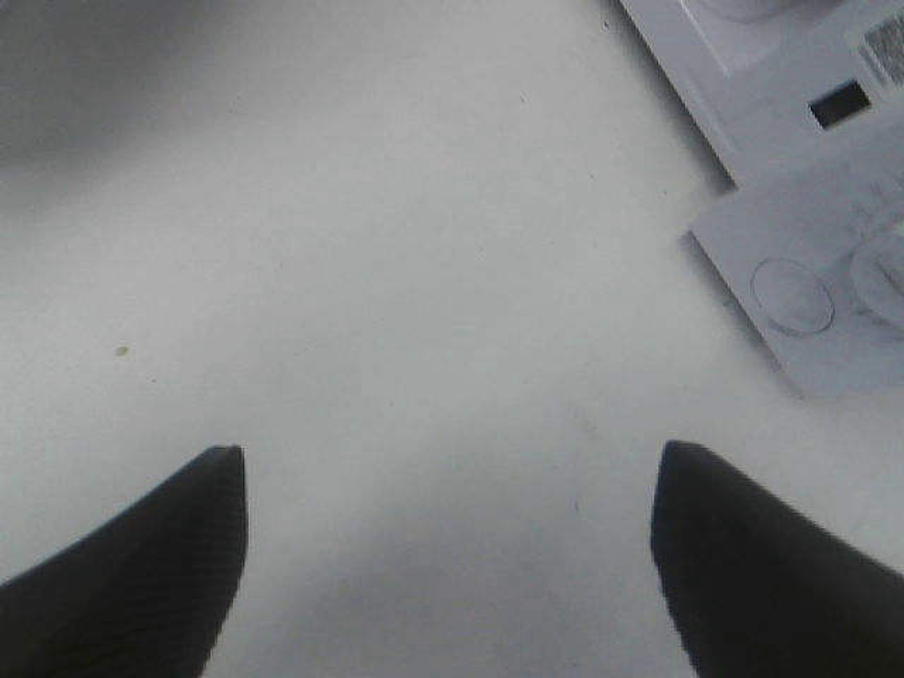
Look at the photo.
How far forward of the tool tip is the round button located at (793, 295), along the tool axis? No need to be exact. Tell me briefly.
Answer:
Roughly 171 millimeters.
In this wrist-cam shot, is the round button located at (793, 295) on the left or the right side of the fingers? Tell me briefly.
Answer:
Confirmed: right.
